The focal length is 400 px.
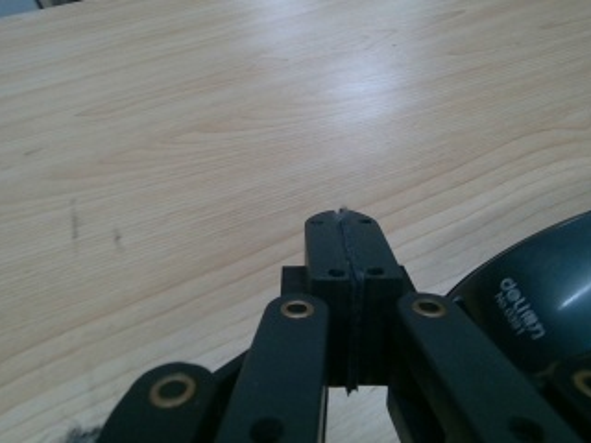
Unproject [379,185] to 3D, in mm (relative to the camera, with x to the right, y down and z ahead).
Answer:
(48, -20, 227)

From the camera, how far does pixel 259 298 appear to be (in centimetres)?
18.7

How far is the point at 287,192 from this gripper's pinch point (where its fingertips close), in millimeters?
116

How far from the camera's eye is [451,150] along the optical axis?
0.242 meters

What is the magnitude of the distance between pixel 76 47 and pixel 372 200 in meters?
0.281

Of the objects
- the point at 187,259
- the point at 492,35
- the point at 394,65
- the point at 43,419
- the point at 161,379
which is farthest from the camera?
the point at 492,35

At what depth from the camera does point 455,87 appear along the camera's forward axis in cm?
28.0

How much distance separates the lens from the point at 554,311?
0.110 m

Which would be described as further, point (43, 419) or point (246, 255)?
point (246, 255)

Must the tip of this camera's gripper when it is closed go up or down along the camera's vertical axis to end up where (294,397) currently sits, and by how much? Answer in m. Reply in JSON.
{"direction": "down", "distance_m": 0.016}

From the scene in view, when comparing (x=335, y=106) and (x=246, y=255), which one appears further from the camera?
(x=335, y=106)

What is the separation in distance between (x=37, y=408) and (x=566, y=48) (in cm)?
40.3

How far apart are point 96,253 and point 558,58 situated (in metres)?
0.344

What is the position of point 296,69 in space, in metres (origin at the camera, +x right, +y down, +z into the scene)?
(0.001, -0.114, 0.300)

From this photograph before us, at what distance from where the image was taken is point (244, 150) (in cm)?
24.8

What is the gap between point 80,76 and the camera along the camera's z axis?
0.303 m

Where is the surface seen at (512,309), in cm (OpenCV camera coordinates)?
(6.6, 2.7, 12.0)

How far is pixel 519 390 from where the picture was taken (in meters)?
0.053

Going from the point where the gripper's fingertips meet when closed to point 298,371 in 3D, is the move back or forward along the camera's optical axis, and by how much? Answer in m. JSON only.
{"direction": "back", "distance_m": 0.055}

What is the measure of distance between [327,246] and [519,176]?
0.183 metres

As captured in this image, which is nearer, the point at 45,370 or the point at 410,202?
the point at 45,370

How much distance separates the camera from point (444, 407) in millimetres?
56

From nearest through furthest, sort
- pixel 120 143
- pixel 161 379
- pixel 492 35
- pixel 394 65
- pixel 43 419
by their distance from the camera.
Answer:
pixel 161 379 → pixel 43 419 → pixel 120 143 → pixel 394 65 → pixel 492 35

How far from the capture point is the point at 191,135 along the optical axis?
0.846 feet

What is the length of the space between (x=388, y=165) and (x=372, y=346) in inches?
6.65

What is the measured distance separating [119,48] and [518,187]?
1.026ft

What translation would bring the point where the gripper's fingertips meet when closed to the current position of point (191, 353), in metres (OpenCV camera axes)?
(-0.055, 0.050, 0.059)
